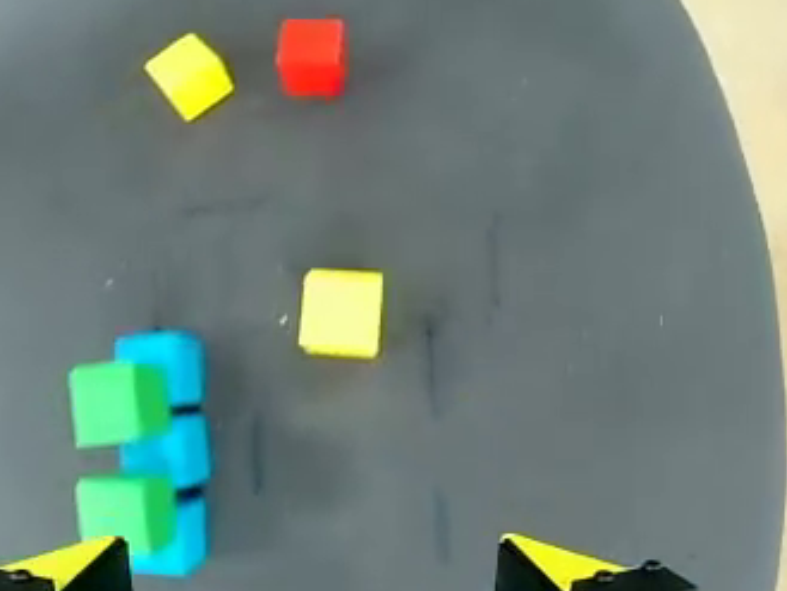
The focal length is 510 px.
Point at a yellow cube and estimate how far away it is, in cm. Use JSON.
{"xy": [343, 312], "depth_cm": 20.2}
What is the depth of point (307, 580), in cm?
22.5
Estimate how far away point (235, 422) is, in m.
0.233
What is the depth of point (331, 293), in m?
0.202
